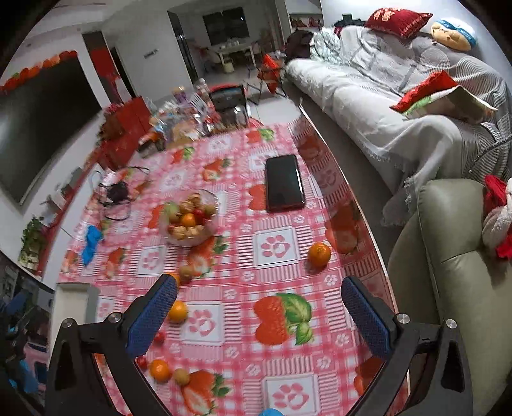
- Measured lengthwise in real life, which is shorter, the phone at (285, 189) or the orange at (319, 253)?
- The orange.
- The phone is the goal: which vertical direction on screen gets the orange at (319, 253) there?
- Up.
